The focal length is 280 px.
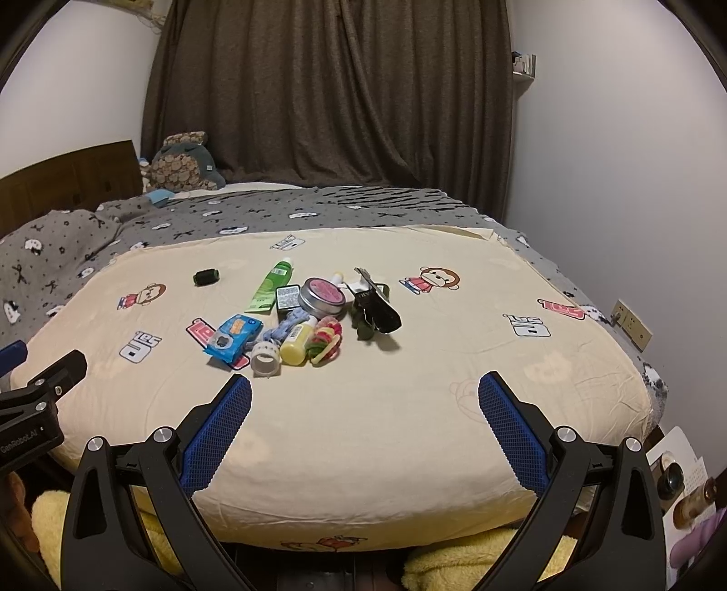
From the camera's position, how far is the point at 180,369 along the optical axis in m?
0.295

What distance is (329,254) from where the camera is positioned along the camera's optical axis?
1.969ft

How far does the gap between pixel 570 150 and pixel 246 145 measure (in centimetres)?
195.8

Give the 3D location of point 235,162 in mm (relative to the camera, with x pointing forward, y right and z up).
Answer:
(1555, -838, 902)

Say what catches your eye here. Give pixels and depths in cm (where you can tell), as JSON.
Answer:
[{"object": "green tube", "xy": [273, 285]}, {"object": "round tin", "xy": [324, 296], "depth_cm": 39.0}, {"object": "black wrapper", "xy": [377, 309], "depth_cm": 33.6}, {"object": "wall socket", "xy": [632, 325]}, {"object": "yellow bottle", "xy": [296, 343], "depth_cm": 31.8}, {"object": "blue packet", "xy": [234, 334], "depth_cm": 33.2}]

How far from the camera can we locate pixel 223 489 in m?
0.198

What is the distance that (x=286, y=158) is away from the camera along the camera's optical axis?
5.029 feet

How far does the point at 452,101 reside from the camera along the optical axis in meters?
1.389

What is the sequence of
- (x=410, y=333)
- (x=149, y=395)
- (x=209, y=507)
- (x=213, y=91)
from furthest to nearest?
(x=213, y=91) > (x=410, y=333) > (x=149, y=395) > (x=209, y=507)

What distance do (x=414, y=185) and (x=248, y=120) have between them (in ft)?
3.743

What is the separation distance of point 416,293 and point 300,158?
1.411 m

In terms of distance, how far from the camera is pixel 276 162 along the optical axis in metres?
1.544

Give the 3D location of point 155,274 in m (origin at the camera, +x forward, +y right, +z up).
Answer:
(0.528, -0.490, 0.058)

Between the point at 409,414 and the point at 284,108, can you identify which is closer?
the point at 409,414

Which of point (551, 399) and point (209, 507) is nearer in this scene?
point (209, 507)

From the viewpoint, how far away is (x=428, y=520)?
0.209 metres

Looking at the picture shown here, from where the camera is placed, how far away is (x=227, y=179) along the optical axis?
1.575 metres

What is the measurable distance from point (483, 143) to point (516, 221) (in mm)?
600
